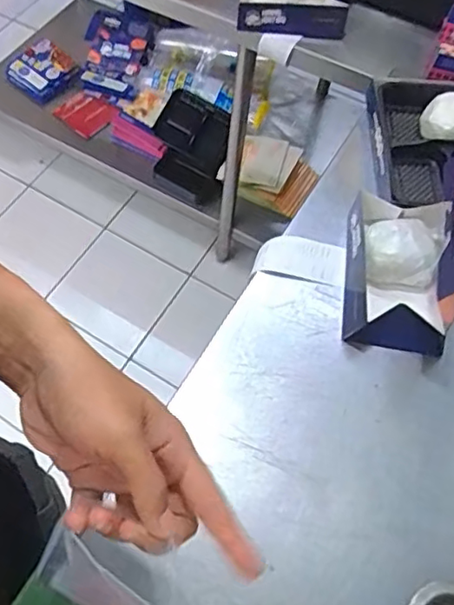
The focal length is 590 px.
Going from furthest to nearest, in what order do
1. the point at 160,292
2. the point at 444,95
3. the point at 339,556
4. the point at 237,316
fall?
1. the point at 160,292
2. the point at 444,95
3. the point at 237,316
4. the point at 339,556

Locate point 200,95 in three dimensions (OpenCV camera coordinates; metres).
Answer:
(-0.073, -0.568, 1.571)

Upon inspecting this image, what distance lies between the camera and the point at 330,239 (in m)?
0.774

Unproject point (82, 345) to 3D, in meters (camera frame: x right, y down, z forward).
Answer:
(-0.093, 0.027, 0.372)

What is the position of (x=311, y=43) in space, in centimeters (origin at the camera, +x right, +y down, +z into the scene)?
(13.8, -42.4, 94.9)

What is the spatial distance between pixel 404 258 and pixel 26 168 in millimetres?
1461

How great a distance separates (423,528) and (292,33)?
748 mm

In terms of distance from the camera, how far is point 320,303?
699 millimetres

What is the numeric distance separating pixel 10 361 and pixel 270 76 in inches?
60.17

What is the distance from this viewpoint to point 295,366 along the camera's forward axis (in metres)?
0.668

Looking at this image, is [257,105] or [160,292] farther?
[160,292]

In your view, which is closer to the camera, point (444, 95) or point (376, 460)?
point (376, 460)

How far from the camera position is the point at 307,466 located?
2.061 feet

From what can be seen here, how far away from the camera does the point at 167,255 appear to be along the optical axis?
171.2 cm

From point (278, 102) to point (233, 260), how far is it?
0.507 metres

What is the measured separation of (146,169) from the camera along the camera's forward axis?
1.605 metres

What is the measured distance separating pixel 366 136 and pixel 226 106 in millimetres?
804

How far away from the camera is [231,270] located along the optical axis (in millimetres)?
1681

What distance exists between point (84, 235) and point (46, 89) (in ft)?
1.522

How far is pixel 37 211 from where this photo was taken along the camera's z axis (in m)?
1.815

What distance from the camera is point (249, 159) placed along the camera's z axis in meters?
1.560

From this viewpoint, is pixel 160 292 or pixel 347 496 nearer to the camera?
pixel 347 496

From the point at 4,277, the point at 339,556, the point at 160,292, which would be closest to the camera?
the point at 4,277
